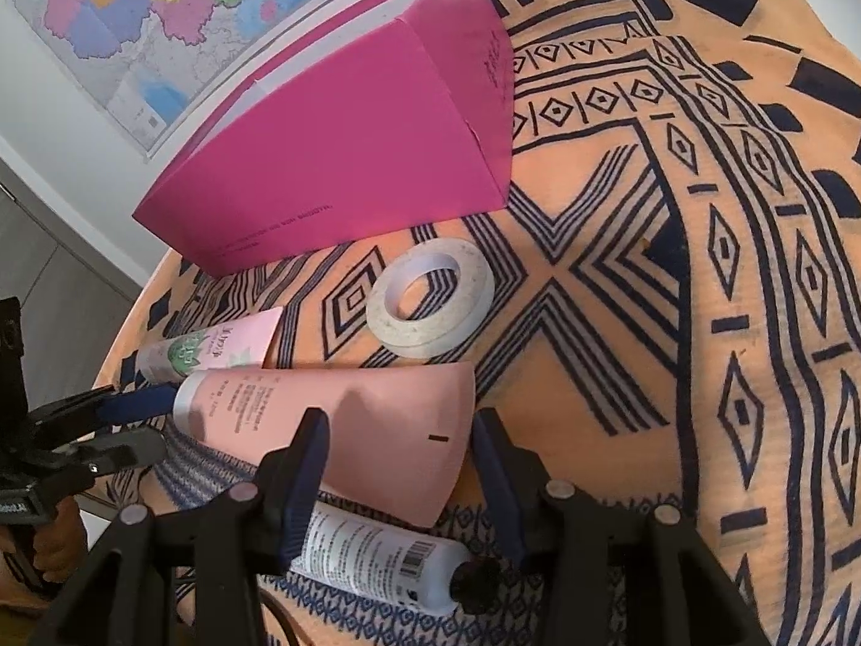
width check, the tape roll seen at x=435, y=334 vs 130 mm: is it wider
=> Nope.
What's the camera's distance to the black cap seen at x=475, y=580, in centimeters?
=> 8.6
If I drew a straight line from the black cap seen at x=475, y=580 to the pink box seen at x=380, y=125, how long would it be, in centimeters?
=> 17.3
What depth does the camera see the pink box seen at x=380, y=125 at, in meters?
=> 0.151
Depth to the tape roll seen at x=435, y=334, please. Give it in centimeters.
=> 14.6
